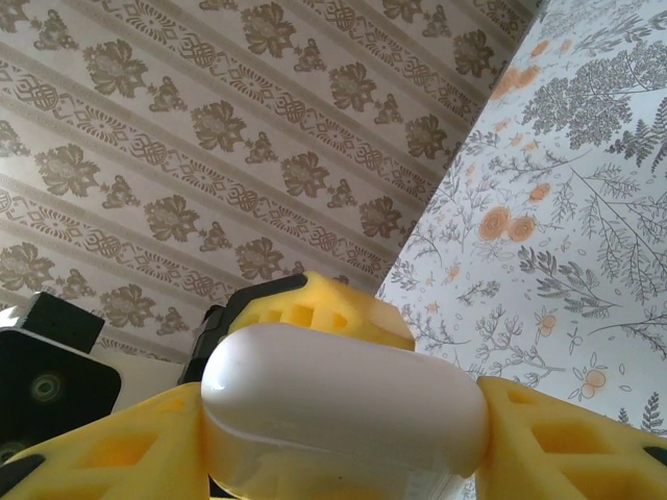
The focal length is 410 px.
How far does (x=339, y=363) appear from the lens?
0.07m

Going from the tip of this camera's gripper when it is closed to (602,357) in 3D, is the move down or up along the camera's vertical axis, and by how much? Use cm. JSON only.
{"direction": "down", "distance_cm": 3.8}

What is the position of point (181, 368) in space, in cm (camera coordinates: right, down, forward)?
(-6.3, 4.8, 16.4)

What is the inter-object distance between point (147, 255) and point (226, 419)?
0.55 metres

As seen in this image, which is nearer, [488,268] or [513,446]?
[513,446]

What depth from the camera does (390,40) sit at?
1.890ft

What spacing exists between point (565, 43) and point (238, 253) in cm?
48.9

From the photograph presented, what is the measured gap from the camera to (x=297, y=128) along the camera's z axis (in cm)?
57.3

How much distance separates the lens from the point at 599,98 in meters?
0.38

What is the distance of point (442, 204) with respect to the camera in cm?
53.3

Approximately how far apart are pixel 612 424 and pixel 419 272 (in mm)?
445

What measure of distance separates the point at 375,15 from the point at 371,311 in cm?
56.9

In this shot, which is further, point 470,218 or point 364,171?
point 364,171

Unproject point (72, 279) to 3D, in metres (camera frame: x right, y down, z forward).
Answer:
(-0.356, 0.040, 0.543)

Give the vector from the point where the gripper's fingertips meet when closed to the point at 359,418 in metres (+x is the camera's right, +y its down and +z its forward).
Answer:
(0.003, -0.007, -0.023)

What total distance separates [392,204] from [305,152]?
158mm

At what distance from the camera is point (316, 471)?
74 mm

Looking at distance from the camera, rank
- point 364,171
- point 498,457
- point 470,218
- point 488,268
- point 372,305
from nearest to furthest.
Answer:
point 498,457 → point 372,305 → point 488,268 → point 470,218 → point 364,171

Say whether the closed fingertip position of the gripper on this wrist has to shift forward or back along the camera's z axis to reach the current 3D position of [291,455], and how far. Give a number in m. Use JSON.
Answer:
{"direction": "back", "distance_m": 0.022}

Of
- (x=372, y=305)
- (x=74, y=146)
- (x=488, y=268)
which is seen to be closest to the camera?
(x=372, y=305)

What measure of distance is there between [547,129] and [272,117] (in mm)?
343

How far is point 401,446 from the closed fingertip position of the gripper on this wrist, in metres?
0.03

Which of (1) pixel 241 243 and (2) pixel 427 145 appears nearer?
(1) pixel 241 243

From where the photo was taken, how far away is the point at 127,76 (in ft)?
1.65

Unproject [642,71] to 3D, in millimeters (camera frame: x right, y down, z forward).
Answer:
(265, -155, 349)

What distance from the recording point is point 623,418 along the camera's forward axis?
9.78 inches

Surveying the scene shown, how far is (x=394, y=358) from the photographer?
0.08m
